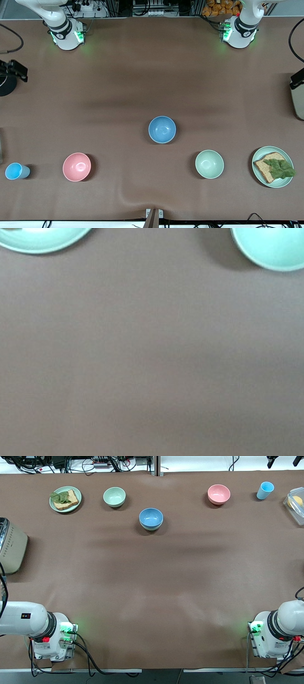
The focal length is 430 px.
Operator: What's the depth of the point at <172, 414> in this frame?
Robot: approximately 62.0 centimeters
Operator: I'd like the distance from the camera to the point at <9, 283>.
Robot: approximately 56.9 centimeters
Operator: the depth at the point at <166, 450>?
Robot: approximately 62.6 centimeters
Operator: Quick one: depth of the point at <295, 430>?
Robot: approximately 64.8 centimeters
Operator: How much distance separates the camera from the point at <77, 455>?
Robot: approximately 60.9 centimeters
